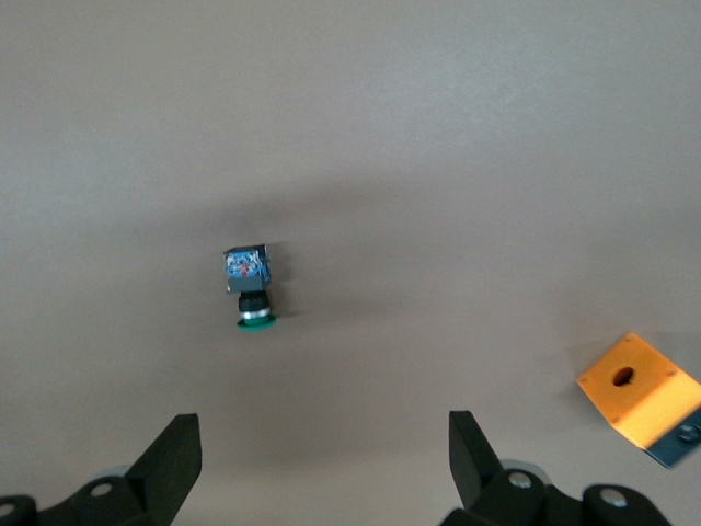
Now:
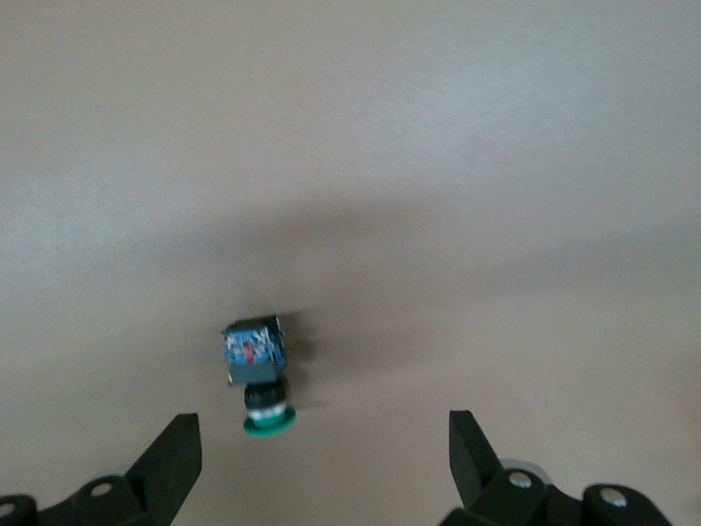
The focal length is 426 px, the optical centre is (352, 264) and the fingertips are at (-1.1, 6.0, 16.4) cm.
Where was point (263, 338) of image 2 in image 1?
[254, 258]
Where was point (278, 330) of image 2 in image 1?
[265, 255]
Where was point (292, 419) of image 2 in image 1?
[274, 321]
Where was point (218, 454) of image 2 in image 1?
[217, 350]
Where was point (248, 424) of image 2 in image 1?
[240, 323]
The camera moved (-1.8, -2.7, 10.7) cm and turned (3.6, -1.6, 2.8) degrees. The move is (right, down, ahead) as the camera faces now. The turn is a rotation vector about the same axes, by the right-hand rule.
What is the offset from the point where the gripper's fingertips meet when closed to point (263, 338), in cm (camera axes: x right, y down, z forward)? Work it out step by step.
In image 1: (254, 258)
Lens distortion: small
Without the rotation = (254, 258) rotated by (-3.6, 1.6, -2.8) degrees = (267, 289)
Shift in y = 289 − 338 = -49 px
Pixels from centre = 289 − 264 = 25 px
Depth = (focal length × move down − pixels from centre × move ahead) ÷ shift = (426 × (-2.7) − 25 × 10.7) ÷ (-49) = (-1150.2 − 267.5) ÷ (-49) = -1417.7 ÷ (-49) = 28.9 cm
Right of the camera = (x − centre x) × depth ÷ focal length = (263 − 352) × 28.9 ÷ 426 = -6.0 cm
Down from the camera = (y − centre y) × depth ÷ focal length = (338 − 264) × 28.9 ÷ 426 = 5.0 cm
Offset = (right, down, depth) − fingertips = (-6.0, 5.0, 28.9) − (-1.1, 6.0, 16.4) = (-4.9, -1.0, 12.5) cm
Between the fingers? no
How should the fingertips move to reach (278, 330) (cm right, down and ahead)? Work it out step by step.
In image 1: (265, 255)
Lens distortion: small
Without the rotation = (265, 255) rotated by (-3.6, 1.6, -2.8) degrees = (278, 286)
Shift in y = 286 − 330 = -44 px
Pixels from centre = 286 − 264 = 22 px
Depth = (focal length × move down − pixels from centre × move ahead) ÷ shift = (426 × (-2.7) − 22 × 10.7) ÷ (-44) = (-1150.2 − 235.4) ÷ (-44) = -1385.6 ÷ (-44) = 31.5 cm
Right of the camera = (x − centre x) × depth ÷ focal length = (278 − 352) × 31.5 ÷ 426 = -5.5 cm
Down from the camera = (y − centre y) × depth ÷ focal length = (330 − 264) × 31.5 ÷ 426 = 4.9 cm
Offset = (right, down, depth) − fingertips = (-5.5, 4.9, 31.5) − (-1.1, 6.0, 16.4) = (-4.4, -1.1, 15.1) cm
Between the fingers? no
